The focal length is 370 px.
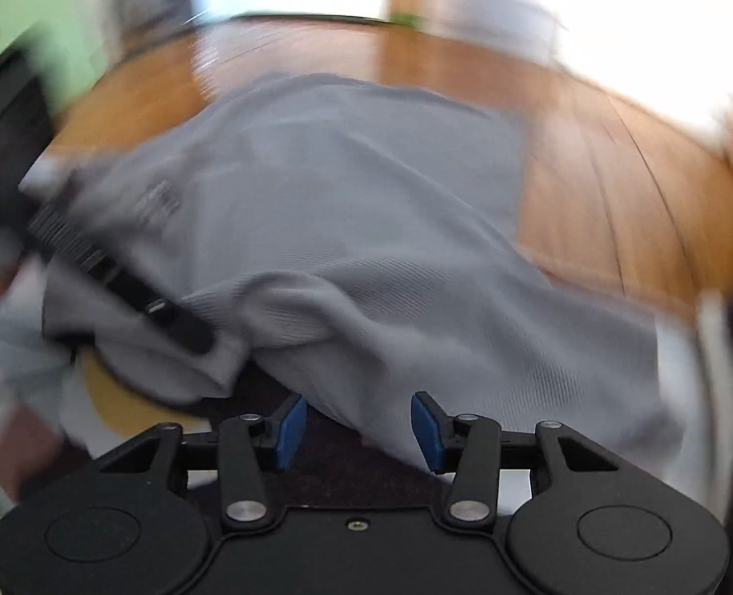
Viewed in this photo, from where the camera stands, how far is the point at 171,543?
0.139ft

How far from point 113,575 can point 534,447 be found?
3.65 inches

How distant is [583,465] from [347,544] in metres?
0.061

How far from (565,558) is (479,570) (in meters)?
0.014

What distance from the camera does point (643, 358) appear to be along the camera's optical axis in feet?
0.724

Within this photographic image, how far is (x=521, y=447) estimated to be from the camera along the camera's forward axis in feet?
0.275

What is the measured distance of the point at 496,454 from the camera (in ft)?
0.248

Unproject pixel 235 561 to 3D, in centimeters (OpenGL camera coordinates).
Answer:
(-1.9, -3.8, -4.2)

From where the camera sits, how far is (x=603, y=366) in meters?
0.217

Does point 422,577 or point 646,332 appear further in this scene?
point 646,332

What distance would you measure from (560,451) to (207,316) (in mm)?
192

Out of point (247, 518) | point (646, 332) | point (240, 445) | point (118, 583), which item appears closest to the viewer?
point (118, 583)

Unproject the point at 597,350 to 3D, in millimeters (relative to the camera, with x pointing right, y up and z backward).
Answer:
(160, -34, -224)

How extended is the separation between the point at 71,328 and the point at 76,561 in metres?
0.241

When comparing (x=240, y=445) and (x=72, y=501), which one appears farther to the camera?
(x=240, y=445)

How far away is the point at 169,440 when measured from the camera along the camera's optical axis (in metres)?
0.077

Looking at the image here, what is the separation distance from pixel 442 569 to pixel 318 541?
0.019 meters

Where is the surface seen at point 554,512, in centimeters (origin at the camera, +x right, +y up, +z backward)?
(3.3, -3.6, -5.1)

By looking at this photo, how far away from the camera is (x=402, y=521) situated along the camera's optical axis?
5.4 centimetres

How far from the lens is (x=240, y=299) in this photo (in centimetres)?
20.6

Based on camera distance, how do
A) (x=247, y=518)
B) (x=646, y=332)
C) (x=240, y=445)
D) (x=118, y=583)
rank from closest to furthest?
1. (x=118, y=583)
2. (x=247, y=518)
3. (x=240, y=445)
4. (x=646, y=332)

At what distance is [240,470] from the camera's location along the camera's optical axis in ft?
0.220

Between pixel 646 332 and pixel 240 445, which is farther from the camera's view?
pixel 646 332
